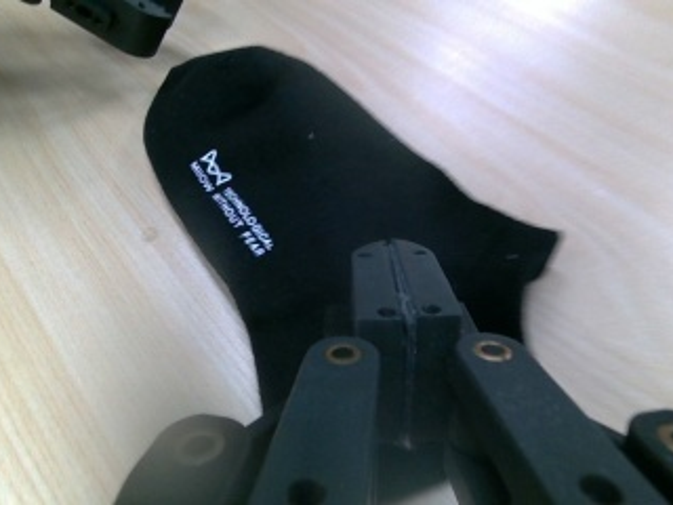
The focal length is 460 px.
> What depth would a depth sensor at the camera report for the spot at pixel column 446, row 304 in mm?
77mm
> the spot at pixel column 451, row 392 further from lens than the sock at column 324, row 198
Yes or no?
no
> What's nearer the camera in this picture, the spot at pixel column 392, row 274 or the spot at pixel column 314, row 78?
the spot at pixel column 392, row 274
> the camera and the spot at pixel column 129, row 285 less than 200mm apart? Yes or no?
yes
